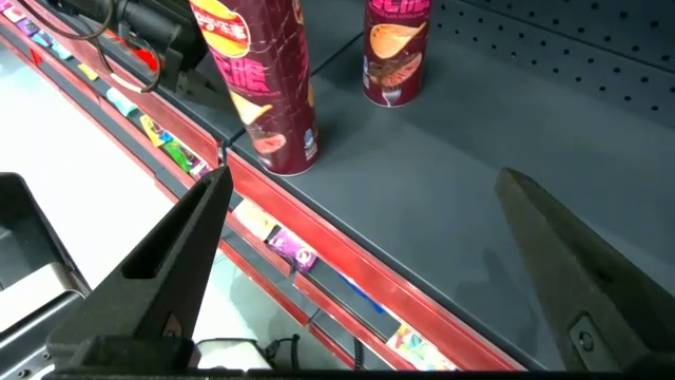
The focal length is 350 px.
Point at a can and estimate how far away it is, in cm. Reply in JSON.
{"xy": [397, 17], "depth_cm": 29.6}
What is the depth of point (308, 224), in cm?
33.5
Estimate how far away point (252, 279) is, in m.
1.131
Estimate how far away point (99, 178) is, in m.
1.497
